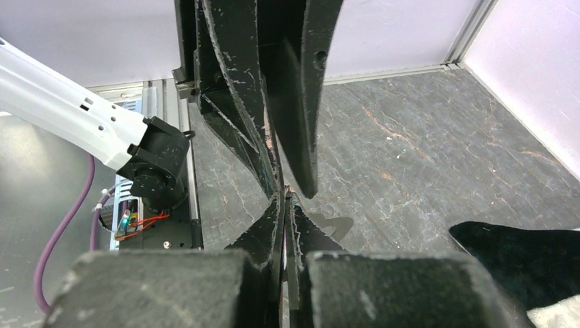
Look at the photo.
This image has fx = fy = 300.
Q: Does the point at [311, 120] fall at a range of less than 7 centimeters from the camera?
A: No.
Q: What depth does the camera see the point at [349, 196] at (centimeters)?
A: It's about 50.7 centimeters away.
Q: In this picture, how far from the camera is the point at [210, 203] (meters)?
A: Close to 0.482 meters.
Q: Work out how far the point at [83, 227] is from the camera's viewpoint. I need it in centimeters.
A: The camera is 44.1 centimeters from the point at [83, 227].
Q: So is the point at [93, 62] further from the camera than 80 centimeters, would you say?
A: No.
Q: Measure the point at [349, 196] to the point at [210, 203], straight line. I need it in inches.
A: Somewhere around 9.2 inches.
